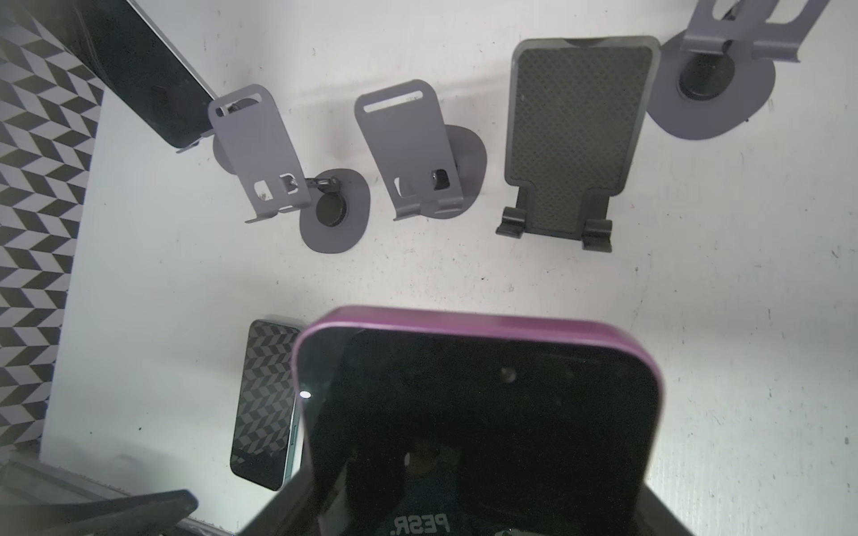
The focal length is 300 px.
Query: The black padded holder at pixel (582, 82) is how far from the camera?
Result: About 6 in.
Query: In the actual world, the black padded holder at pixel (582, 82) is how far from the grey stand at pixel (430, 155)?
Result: Roughly 4 in in a straight line.
